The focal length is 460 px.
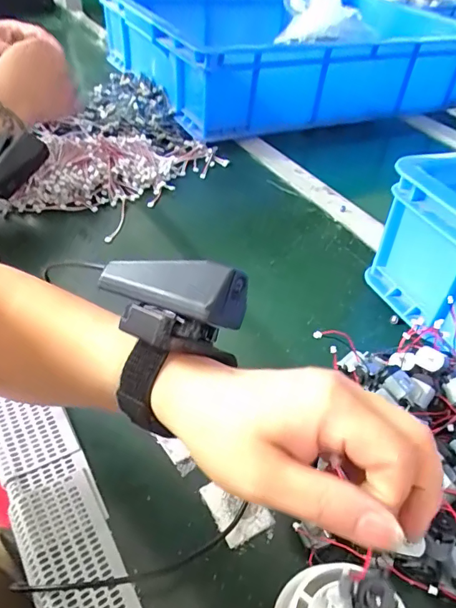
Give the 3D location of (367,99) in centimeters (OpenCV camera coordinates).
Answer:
(22.4, -32.5, 76.2)

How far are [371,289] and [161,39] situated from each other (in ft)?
1.598

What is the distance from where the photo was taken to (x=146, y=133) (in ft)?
2.224

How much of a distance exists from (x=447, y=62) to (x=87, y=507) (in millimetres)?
872

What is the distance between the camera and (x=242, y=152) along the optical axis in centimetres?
69.6

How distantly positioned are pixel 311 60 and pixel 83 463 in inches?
24.62

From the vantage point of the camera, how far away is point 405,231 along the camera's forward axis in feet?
1.307

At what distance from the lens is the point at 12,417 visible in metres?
0.351

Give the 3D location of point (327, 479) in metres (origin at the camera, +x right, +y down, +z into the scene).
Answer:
(0.038, 0.067, 0.169)

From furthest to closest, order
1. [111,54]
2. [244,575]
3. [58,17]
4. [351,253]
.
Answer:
[58,17], [111,54], [351,253], [244,575]

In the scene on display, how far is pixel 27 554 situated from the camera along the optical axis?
282 mm

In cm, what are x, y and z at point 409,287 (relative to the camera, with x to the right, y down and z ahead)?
(16.3, -1.4, 41.3)

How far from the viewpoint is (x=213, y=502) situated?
12.34 inches

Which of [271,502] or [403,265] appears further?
[403,265]

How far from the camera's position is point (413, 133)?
82.9 cm

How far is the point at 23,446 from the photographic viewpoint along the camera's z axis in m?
0.337

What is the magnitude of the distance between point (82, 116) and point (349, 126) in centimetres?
43.0

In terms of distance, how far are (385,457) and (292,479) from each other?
0.116 ft

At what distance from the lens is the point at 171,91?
2.437 ft

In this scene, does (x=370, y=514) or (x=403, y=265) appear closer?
(x=370, y=514)

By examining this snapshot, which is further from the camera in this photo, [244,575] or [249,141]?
[249,141]

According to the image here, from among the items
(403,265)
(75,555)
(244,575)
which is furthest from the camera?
(403,265)

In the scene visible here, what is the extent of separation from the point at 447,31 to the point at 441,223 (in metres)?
0.615
